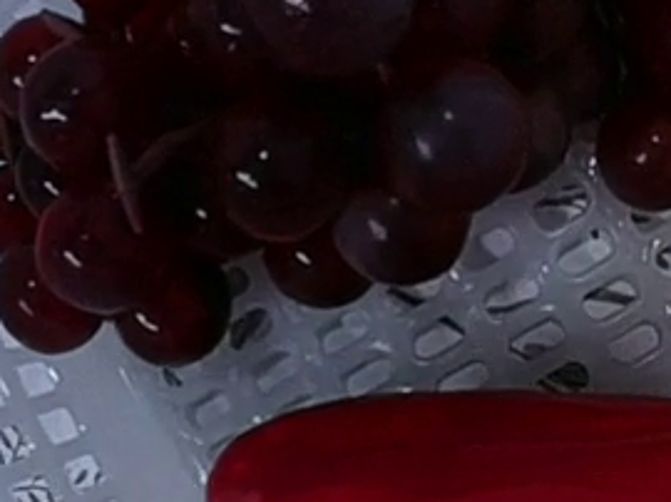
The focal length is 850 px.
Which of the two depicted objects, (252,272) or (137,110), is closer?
(137,110)

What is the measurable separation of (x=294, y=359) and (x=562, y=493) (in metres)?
0.079

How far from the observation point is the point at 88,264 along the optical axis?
11.5 centimetres

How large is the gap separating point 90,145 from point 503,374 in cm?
8.6

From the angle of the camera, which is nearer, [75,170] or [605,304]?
[75,170]

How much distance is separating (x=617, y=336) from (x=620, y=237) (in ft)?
0.061

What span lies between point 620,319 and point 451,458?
0.066 meters

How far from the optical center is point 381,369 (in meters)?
0.162

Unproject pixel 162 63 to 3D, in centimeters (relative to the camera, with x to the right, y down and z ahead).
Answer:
(-2.5, -2.7, 11.7)

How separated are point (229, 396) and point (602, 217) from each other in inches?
3.19

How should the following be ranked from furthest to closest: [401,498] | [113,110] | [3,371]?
[3,371], [113,110], [401,498]

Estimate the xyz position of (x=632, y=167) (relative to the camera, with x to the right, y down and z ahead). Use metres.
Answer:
(0.046, -0.013, 0.127)

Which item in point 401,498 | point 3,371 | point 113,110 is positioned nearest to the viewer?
point 401,498

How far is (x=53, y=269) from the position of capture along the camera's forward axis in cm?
11.6

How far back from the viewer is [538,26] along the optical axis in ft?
0.355

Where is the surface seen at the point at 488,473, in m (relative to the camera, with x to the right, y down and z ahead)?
(0.018, 0.026, 0.096)

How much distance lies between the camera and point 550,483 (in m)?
0.095

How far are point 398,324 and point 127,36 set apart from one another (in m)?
0.075

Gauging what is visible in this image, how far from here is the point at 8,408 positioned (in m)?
0.144

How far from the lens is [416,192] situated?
4.04 inches

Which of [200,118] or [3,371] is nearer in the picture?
[200,118]

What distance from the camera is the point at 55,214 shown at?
0.383 ft

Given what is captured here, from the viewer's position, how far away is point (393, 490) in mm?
95
